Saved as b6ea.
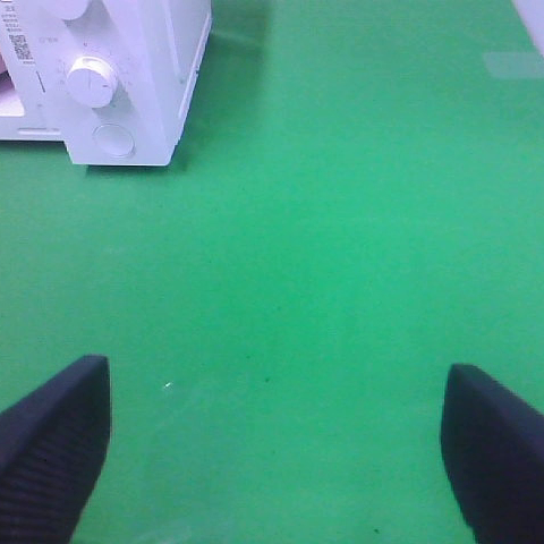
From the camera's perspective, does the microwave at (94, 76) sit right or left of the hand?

left

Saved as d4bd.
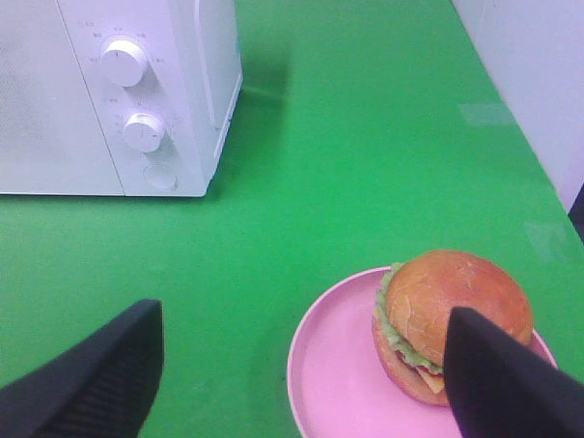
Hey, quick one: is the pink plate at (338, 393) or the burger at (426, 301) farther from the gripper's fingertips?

pink plate

